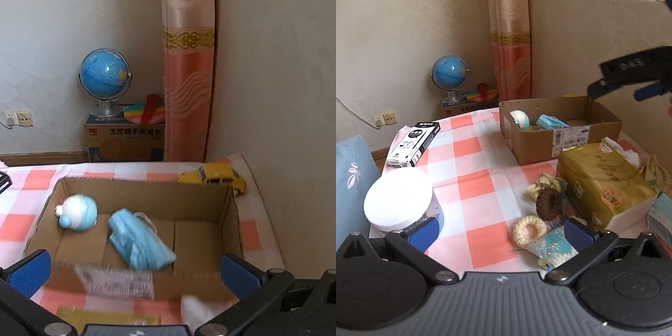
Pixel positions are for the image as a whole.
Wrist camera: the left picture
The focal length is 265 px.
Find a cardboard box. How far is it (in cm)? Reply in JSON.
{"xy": [213, 282], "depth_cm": 23.3}
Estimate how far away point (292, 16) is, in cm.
24.4
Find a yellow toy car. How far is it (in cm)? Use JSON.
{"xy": [217, 176], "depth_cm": 38.9}
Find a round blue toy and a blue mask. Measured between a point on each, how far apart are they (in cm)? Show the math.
Round blue toy: at (78, 213), depth ≈ 32.5 cm
Blue mask: at (140, 245), depth ≈ 30.2 cm
Offset across the image ≈ 8.5 cm
Depth offset = 32.5 − 30.2 = 2.3 cm
Straight-line distance = √(offset across the image² + depth offset²) = √(8.5² + 2.3²) = 8.8 cm
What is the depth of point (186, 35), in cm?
63.9
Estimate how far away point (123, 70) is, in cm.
95.9
